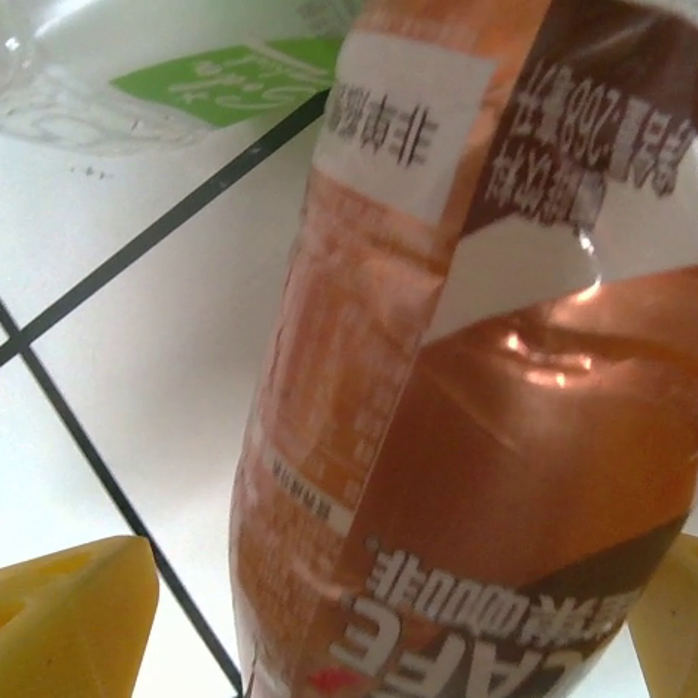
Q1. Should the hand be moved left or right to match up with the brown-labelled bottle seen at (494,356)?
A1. right

